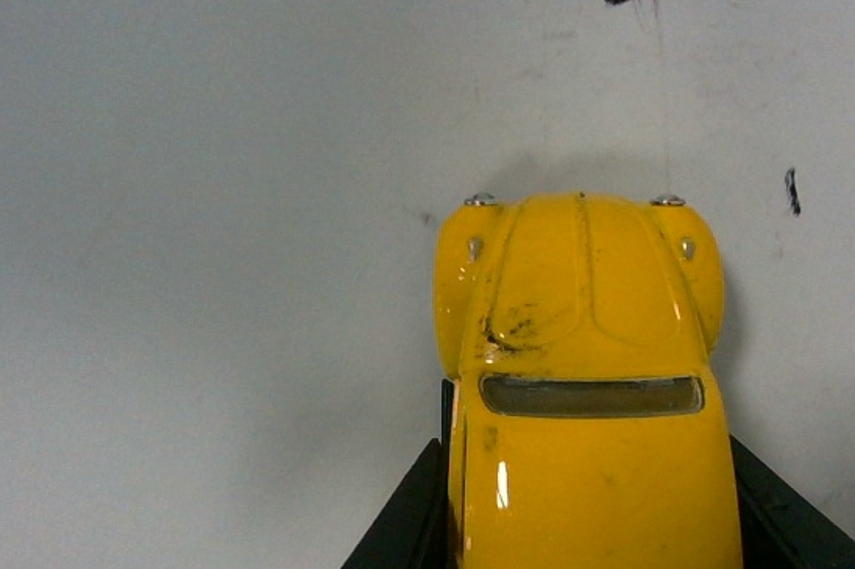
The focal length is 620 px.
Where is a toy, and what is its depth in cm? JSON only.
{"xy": [579, 292], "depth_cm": 9.1}
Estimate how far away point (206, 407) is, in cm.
11.5
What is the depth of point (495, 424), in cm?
8.1
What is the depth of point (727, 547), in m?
0.076
